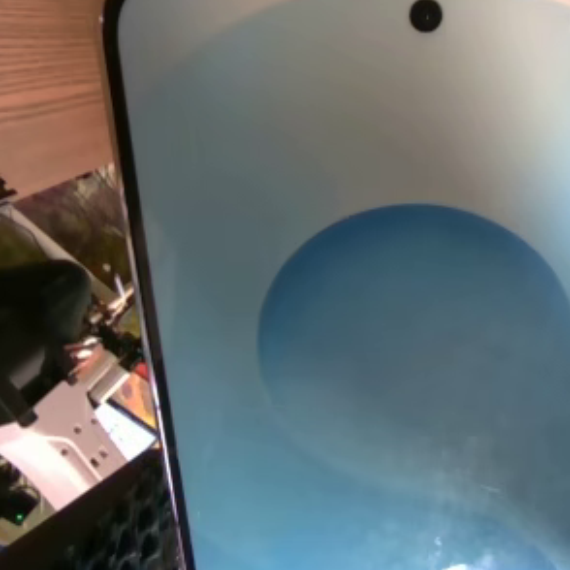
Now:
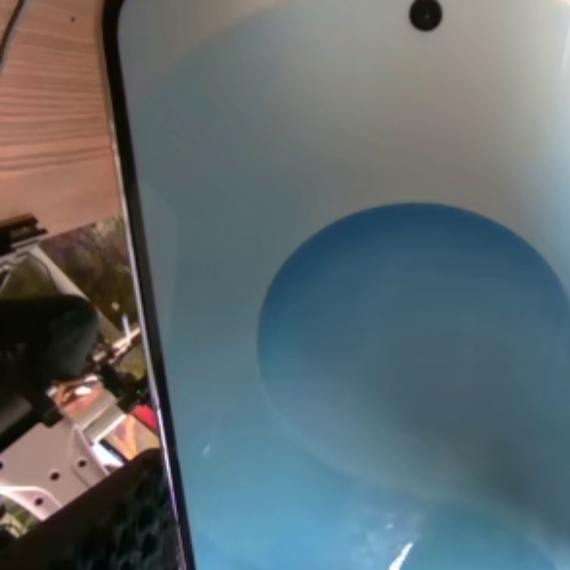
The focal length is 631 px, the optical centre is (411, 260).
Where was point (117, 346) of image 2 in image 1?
[113, 306]
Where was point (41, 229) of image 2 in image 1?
[10, 190]
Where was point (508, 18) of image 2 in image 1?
moved
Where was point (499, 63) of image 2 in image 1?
moved
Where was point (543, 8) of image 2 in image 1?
moved
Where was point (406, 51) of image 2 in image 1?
moved
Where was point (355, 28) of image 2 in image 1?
moved
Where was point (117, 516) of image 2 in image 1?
on the gripper
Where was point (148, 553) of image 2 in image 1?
on the gripper
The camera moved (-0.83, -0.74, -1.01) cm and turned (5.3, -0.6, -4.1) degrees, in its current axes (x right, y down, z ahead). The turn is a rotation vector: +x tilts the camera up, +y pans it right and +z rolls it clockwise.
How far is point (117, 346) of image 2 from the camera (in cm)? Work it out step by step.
Same point in image 1: (113, 306)
Lens distortion: small
Without the rotation = (113, 306) rotated by (-5.3, 0.6, 4.1) degrees = (114, 343)
Shift in x = 114 - 117 = -3 px, too small to triangulate
Depth by eye ≈ 212.7 cm
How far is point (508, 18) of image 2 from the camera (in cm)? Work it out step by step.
Same point in image 1: it moved, so can't triangulate
Depth by eye ≈ 6.9 cm
